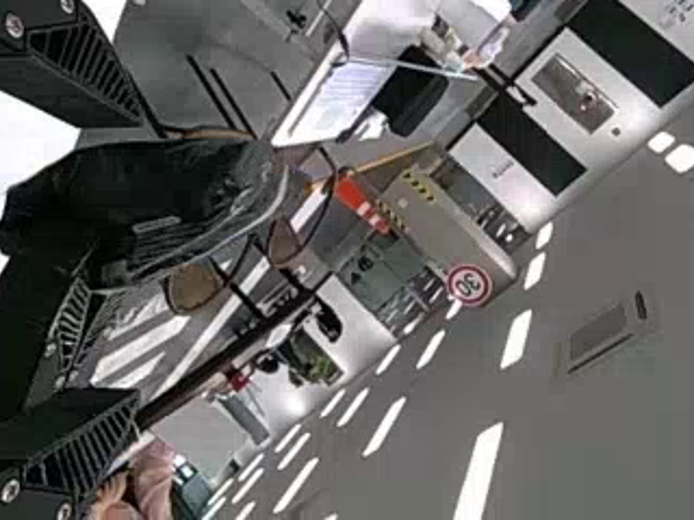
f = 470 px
How far is the spot at (x=326, y=410) from me, looking through this camera? Report lengths in feet. Just the number. 28.9
Which has the larger distance to the camera, the spot at (x=664, y=421) or the spot at (x=482, y=486)? spot at (x=482, y=486)
For this image, is the camera closer to the spot at (x=278, y=406) or not, when compared with the spot at (x=621, y=336)? Write 1 for yes and 0 for no. 0
Is the spot at (x=625, y=345) farther from the camera than the spot at (x=430, y=449), or is it the other way around? spot at (x=430, y=449)
Compute the norm of the vector from the spot at (x=625, y=345) to the spot at (x=664, y=421). Report lengths in feet. Just the number. 3.3
